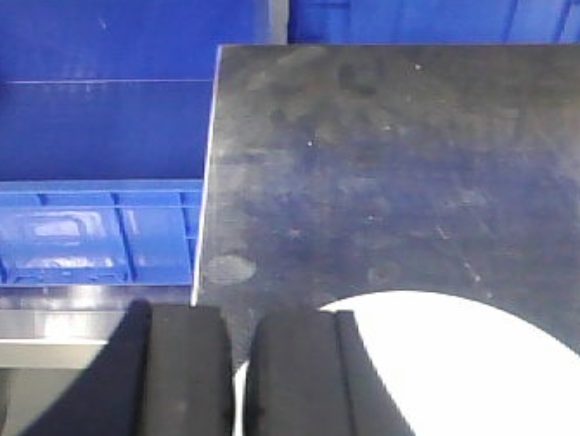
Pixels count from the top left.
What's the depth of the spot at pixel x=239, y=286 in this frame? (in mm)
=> approx. 433 mm
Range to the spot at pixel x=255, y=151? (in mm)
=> approx. 486 mm
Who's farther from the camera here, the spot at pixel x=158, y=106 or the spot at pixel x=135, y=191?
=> the spot at pixel x=158, y=106
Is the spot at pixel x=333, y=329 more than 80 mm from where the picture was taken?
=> yes
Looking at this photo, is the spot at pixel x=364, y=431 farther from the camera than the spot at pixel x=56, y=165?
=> no
